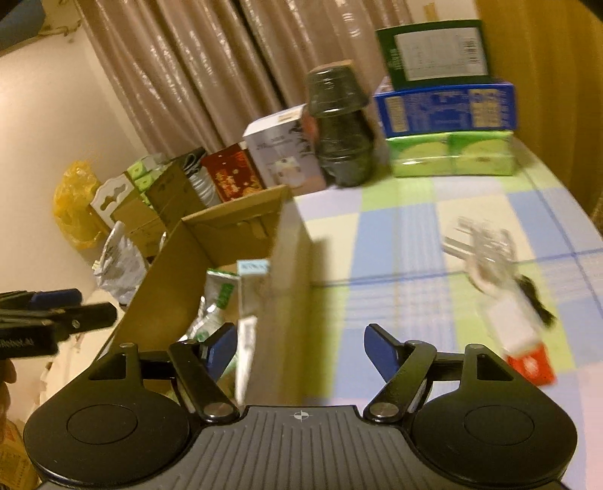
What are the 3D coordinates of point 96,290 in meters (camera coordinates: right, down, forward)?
(-1.246, 0.178, 1.389)

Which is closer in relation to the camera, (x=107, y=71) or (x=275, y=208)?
(x=275, y=208)

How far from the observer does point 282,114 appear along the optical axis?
0.559 metres

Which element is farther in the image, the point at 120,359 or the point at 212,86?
the point at 212,86

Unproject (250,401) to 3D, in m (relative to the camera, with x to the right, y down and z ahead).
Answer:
(-0.038, 0.106, 0.191)

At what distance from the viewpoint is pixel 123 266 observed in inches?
41.80

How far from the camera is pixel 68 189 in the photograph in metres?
1.100

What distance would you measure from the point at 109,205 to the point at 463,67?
1.585 metres

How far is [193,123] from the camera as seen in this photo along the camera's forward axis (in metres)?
1.486

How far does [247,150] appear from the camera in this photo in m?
0.616

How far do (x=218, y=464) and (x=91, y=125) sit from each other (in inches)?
83.95

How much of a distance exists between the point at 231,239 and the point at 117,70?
1862 mm

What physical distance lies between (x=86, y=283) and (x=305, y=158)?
61.55 inches

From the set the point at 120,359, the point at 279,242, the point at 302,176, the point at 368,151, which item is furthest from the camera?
the point at 302,176

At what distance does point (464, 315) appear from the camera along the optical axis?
302 millimetres

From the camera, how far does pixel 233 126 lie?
5.015ft

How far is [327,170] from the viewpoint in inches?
22.66

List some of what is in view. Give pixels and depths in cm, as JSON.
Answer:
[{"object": "red-and-white packet", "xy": [528, 351], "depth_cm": 21.4}, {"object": "checked counter", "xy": [396, 234], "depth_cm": 44.9}]
